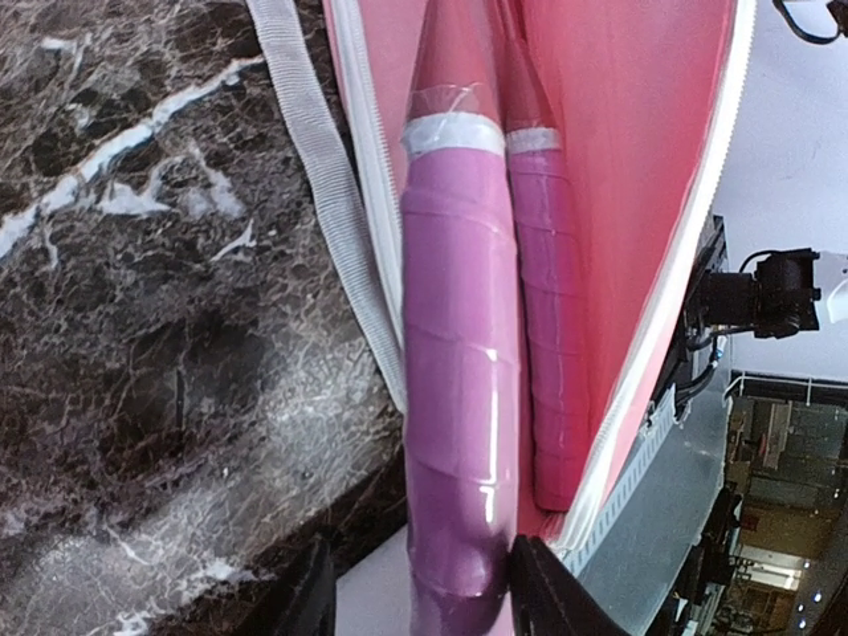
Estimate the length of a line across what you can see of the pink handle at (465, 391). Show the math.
Real size ≈ 2.2 cm
Endpoints: (409, 392), (519, 391)
Apparent size = √((519 − 409)² + (392 − 391)²) = 110 px
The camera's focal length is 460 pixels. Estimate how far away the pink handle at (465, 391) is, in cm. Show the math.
Depth = focal length × real size / apparent size = 460 × 2.2 / 110 = 9.2 cm
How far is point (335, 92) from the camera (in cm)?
14.9
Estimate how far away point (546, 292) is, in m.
0.15
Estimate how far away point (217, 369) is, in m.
0.13
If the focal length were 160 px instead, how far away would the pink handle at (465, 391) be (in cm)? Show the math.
Depth = focal length × real size / apparent size = 160 × 2.2 / 110 = 3.2 cm
